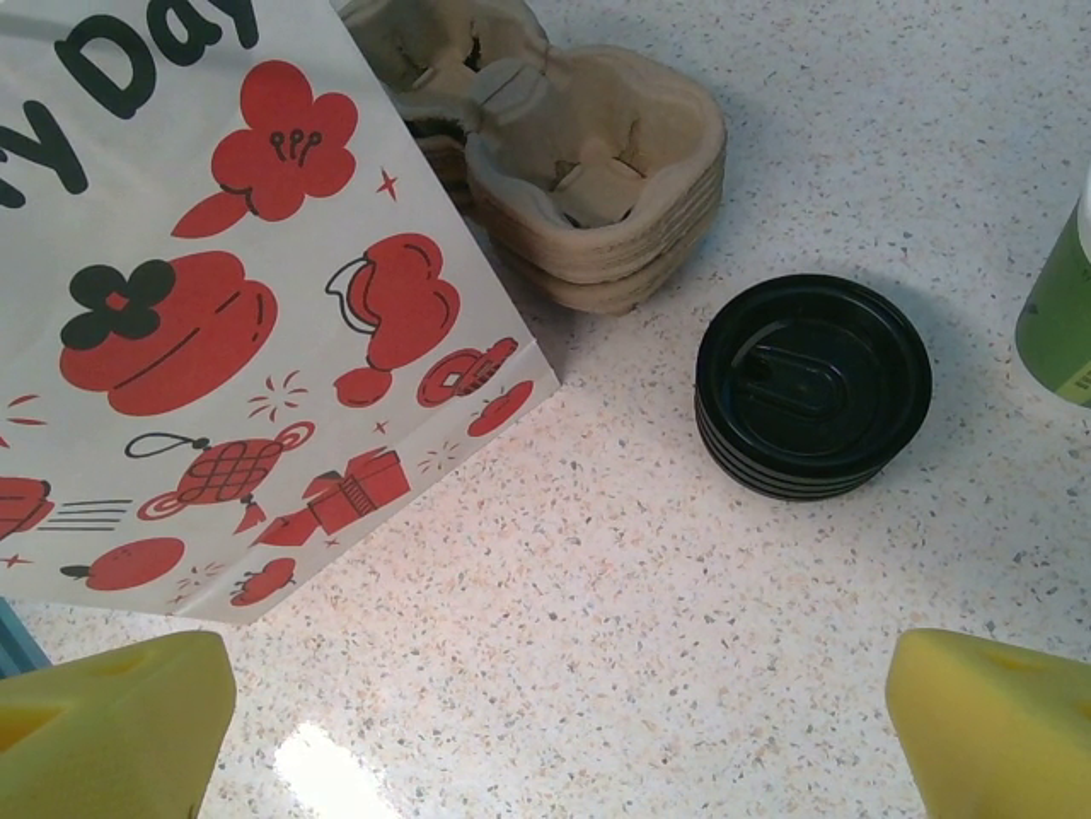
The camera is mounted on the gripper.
Q: If the robot turned its wrist camera as little as possible so that the glossy round black lid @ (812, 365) ended up dead centre, would it turn right or left?
A: Right
Q: Would it be wrong to say the part of the bag @ (263, 336) is in the right half of the picture?
A: Yes
Q: Suppose a fan blew on the glossy round black lid from the side that faces the centre of the picture. Which way would it get pushed, right or left?
A: Right
